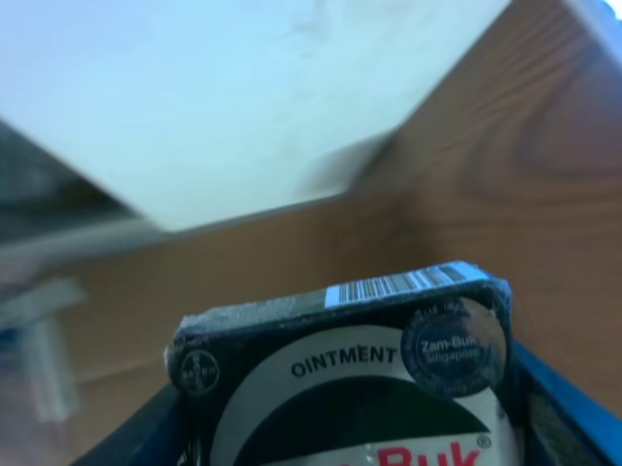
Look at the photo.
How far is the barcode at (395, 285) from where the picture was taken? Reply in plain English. 73 millimeters or so.
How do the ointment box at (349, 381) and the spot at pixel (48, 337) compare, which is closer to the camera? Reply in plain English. The ointment box at (349, 381) is closest.
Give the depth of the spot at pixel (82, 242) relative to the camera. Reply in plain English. It's about 834 millimeters away.
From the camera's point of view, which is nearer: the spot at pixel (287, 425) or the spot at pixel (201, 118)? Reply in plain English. Should be the spot at pixel (287, 425).
